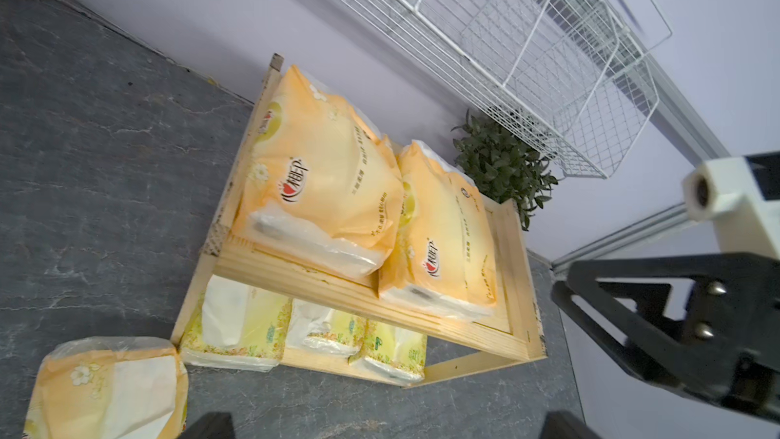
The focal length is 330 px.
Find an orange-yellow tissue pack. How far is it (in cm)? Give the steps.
Location: (323, 187)
Endpoints: (253, 145), (401, 203)
Apparent size = √((401 − 253)² + (203 − 145)²) = 159 px
Actual size ≈ 10.5 cm
Depth = focal length × actual size / apparent size = 330 × 10.5 / 159 = 21.8 cm
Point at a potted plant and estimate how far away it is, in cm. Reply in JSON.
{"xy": [509, 166], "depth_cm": 49.4}
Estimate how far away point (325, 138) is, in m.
0.222
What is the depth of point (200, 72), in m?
0.517
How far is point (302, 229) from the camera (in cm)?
19.7
